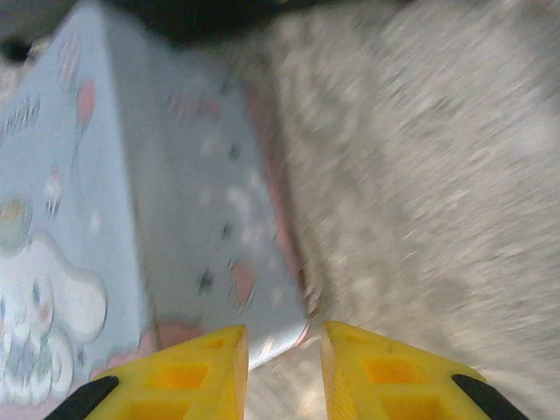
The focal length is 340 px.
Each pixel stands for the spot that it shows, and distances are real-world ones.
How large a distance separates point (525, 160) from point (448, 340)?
61mm

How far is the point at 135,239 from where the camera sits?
8.9cm

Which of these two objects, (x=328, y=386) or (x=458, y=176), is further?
(x=458, y=176)

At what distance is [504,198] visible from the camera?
0.103 metres

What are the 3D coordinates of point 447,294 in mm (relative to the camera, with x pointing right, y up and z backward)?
(54, -28, -112)

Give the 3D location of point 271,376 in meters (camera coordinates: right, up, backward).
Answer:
(-0.004, -0.074, -0.151)

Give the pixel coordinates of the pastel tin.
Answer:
(184, 219)

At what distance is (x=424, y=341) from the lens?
4.54 inches

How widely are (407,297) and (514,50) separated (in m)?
0.085

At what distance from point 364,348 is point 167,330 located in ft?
0.164

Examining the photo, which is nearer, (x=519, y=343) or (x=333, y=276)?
(x=519, y=343)

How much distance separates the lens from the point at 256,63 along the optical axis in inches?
6.27

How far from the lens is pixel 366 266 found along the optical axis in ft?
0.419

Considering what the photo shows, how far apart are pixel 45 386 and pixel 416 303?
126 mm

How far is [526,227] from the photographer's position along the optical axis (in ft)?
0.328

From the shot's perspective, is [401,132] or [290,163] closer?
[401,132]

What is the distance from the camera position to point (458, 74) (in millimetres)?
111

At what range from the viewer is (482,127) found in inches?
4.21
